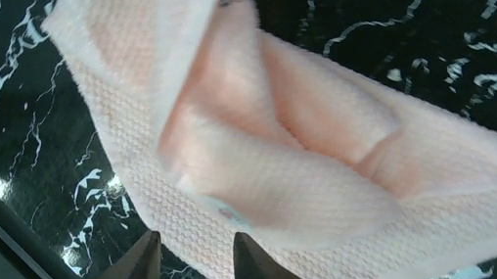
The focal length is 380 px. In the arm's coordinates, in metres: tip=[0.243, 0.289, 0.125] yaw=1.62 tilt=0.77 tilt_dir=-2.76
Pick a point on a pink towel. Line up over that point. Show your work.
Pink towel: at (374, 192)
Spot straight below the gripper: (236, 207)
Gap right in the image: about 0.072 m
Gap up in the image: about 0.010 m
Image right, in the arm's axes = (cos(yaw), sin(yaw)) = (cos(1.62), sin(1.62)) = (-0.049, 0.999)
Image up, in the arm's axes = (-sin(yaw), cos(yaw)) = (-0.999, -0.049)
Move = gap right * image right + gap up * image up = 0.072 * (-0.049, 0.999) + 0.010 * (-0.999, -0.049) = (-0.014, 0.071) m
Goal = tip + move = (0.243, 0.289) + (-0.014, 0.071) = (0.229, 0.360) m
Distance to move = sqrt((-0.014)^2 + 0.071^2) = 0.072 m
Lined up to begin with (within 0.02 m)? 0.072 >= 0.02, so no
